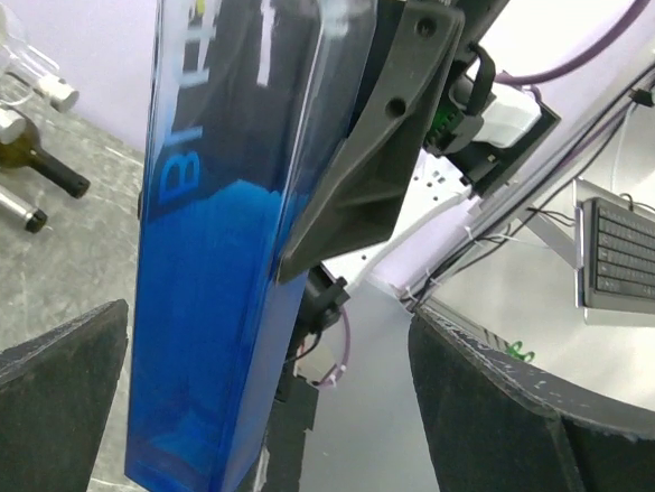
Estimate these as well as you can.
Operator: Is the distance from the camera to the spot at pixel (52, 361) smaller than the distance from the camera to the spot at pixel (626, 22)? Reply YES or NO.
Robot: YES
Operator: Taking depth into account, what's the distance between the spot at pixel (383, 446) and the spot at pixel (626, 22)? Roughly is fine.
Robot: Somewhere around 0.67 m.
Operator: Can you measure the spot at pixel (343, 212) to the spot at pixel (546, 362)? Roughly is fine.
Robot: Roughly 1.09 m in a straight line.
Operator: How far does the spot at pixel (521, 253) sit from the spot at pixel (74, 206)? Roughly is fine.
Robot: About 0.81 m apart.
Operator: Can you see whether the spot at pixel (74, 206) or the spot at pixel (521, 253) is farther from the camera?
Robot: The spot at pixel (521, 253) sits farther back.
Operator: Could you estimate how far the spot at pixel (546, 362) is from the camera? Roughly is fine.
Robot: Roughly 1.13 m from the viewpoint.
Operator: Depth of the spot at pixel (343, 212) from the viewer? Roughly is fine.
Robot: The depth is 0.20 m.
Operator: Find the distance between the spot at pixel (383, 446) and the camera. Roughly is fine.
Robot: I'd say 0.65 m.
